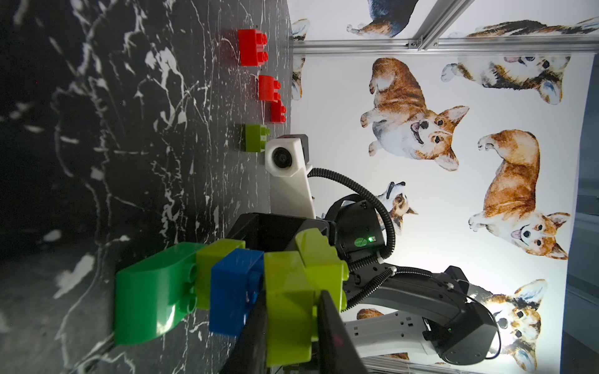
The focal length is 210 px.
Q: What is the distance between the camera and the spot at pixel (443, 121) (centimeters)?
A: About 70.7 centimeters.
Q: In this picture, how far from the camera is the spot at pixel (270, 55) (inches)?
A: About 14.1 inches.
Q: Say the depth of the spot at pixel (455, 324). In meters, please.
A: About 0.325 meters.
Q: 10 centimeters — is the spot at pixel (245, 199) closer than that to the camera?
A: No.
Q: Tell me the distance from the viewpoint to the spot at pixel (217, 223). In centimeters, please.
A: About 19.3 centimeters.
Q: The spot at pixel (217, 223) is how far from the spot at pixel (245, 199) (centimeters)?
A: About 7.3 centimeters.
